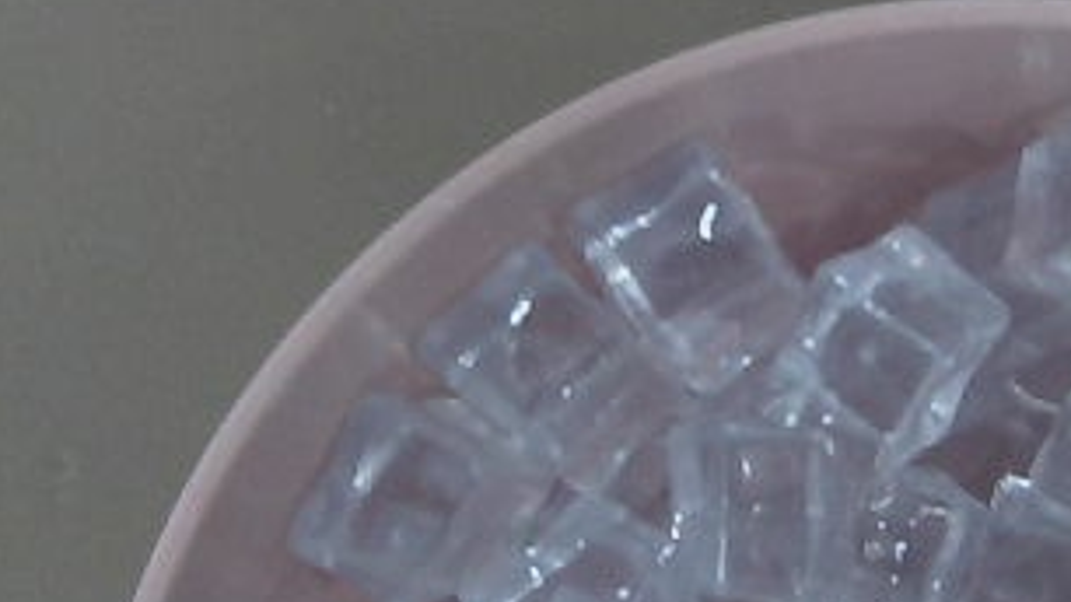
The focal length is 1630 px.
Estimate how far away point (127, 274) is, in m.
0.281
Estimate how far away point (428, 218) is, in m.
0.183
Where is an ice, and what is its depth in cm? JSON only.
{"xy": [680, 250], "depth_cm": 20.5}
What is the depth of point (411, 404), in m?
0.203
